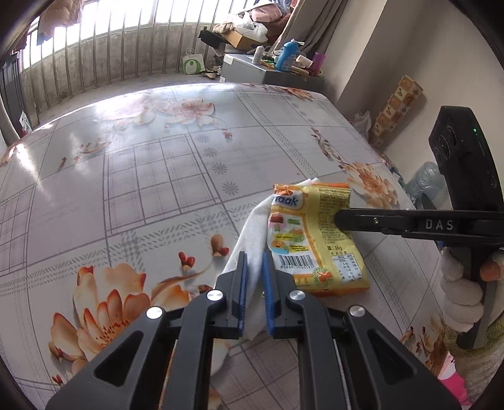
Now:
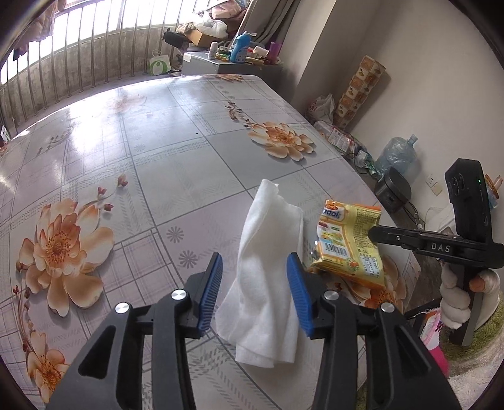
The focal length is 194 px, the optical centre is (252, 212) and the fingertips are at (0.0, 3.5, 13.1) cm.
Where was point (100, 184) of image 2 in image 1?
[180, 246]
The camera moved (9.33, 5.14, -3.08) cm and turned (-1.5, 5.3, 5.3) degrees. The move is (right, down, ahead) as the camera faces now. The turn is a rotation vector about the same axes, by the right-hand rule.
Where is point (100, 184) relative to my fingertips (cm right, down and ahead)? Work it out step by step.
Match in image 1: (180, 246)
Lens distortion: too large to triangulate
Estimated depth ≈ 14.4 cm
Right of the camera ≈ -14.7 cm
Down from the camera ≈ -2.7 cm
From the fingertips = (right, down, depth) − fingertips = (-14.7, -2.7, 14.4) − (0.0, 3.5, 13.1) = (-14.7, -6.2, 1.3) cm
Between the fingers? no
